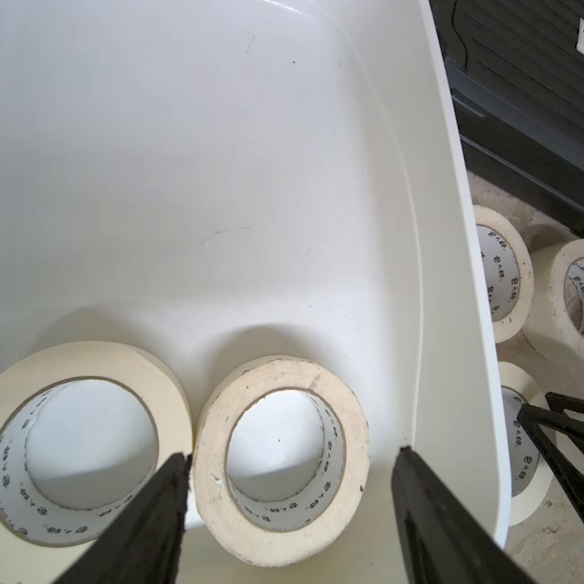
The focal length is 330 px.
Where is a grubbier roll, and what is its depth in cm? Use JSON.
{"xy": [282, 374], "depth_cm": 21.6}
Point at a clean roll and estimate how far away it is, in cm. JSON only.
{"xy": [65, 361], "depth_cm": 18.1}
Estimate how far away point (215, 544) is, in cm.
22.0
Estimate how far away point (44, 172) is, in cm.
22.5
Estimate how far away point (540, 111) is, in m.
0.275
